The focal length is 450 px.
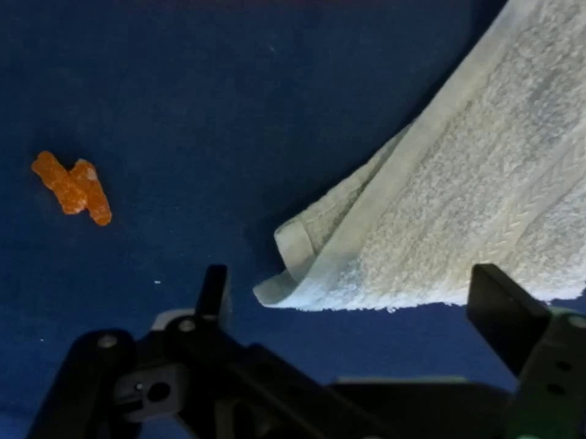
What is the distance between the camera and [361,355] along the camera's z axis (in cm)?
24.3

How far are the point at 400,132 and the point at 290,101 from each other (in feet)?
0.186

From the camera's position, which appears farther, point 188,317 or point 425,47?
point 425,47

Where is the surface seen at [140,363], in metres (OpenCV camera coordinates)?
(-0.037, 0.035, 0.107)

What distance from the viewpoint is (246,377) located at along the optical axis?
87 mm

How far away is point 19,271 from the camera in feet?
0.676

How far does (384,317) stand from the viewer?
24.2 cm

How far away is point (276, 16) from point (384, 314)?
158mm

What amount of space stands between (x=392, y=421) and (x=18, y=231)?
0.192 m

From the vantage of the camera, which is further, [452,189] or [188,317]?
[452,189]

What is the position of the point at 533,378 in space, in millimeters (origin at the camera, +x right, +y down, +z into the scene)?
(47, 31, 90)

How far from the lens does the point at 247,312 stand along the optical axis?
22.9 centimetres

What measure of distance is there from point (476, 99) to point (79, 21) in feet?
0.607

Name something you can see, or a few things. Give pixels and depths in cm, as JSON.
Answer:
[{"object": "cloth", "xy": [490, 189], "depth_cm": 22.4}]

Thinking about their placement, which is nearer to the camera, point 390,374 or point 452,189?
point 452,189

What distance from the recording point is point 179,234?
0.216 metres

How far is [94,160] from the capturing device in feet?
0.665

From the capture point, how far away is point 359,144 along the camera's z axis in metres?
0.222
